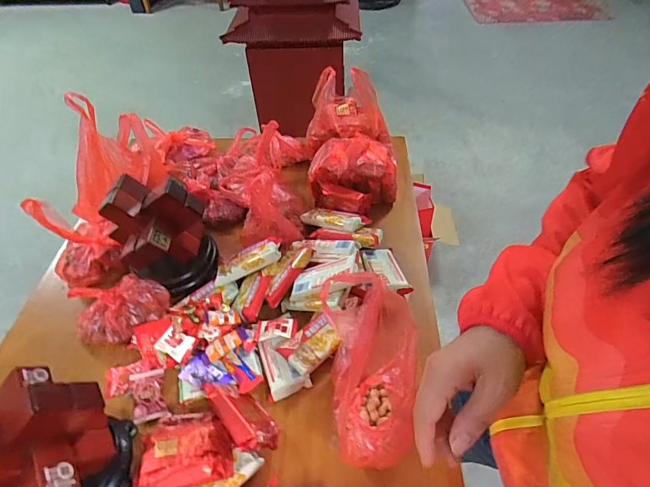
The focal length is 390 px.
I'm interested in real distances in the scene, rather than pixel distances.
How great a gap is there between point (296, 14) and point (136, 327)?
4.098 feet

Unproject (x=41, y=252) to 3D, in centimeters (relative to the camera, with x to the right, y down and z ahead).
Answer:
(-130.2, 4.2, 177.4)

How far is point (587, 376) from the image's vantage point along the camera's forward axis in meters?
0.239

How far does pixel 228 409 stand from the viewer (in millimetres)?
554

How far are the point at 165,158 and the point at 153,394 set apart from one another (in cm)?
60.5

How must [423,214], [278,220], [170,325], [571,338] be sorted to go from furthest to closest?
[423,214] → [278,220] → [170,325] → [571,338]

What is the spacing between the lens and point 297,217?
85.6 centimetres

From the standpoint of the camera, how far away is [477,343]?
1.113 feet

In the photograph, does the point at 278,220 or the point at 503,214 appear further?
the point at 503,214

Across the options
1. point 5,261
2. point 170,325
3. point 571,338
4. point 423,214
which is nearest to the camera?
point 571,338

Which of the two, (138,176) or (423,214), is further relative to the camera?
(423,214)

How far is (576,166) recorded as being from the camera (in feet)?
7.408

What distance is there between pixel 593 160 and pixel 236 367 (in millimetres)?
550

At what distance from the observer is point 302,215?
2.766 feet

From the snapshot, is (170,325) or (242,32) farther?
(242,32)

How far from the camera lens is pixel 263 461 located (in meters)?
0.549

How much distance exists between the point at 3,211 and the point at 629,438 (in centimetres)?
246.5

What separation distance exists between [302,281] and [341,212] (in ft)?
0.703

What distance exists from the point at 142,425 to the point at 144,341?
0.132 m

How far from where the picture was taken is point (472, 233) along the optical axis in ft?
6.283

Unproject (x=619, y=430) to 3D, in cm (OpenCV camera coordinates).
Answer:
(16.6, 10.5, 21.7)

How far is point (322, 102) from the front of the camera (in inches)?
37.07

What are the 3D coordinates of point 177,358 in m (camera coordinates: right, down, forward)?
(-0.244, 0.190, 0.639)
